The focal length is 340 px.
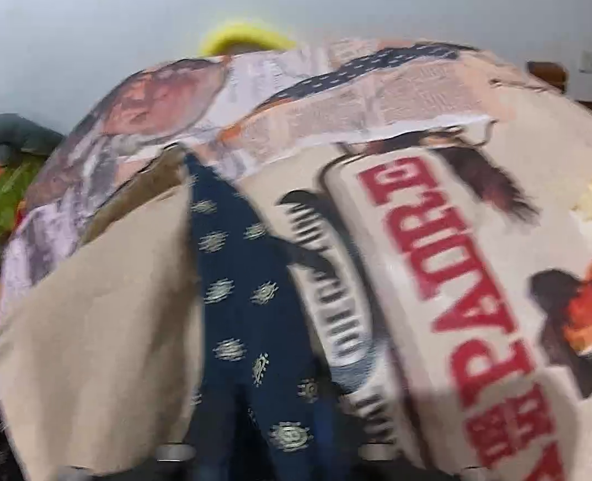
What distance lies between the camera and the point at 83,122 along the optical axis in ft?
1.44

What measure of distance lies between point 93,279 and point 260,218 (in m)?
0.08

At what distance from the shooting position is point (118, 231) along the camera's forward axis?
156mm

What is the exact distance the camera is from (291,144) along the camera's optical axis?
0.25 m

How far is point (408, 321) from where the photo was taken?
0.407 feet

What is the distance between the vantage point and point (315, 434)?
0.08 meters

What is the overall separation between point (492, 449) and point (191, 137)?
34.0 cm

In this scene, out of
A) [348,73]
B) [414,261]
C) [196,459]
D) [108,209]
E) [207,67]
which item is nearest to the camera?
[196,459]

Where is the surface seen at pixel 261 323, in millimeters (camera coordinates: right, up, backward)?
(-13, -30, -119)

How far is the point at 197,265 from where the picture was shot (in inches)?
5.66

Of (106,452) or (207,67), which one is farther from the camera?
(207,67)

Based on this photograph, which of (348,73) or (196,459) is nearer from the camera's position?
(196,459)

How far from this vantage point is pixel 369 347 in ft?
0.40

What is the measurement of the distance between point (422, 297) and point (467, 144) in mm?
104

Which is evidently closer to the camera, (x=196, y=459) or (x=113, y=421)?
(x=196, y=459)

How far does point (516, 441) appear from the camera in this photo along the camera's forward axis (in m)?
0.09

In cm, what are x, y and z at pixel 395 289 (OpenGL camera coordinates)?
(4.1, -1.9, -13.3)

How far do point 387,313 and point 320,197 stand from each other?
0.226 ft

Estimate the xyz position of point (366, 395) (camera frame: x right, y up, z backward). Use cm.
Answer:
(2.6, -5.5, -11.1)

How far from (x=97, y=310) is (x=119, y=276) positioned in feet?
0.06

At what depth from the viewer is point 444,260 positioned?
136 millimetres

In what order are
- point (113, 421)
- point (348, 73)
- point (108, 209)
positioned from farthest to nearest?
point (348, 73)
point (108, 209)
point (113, 421)
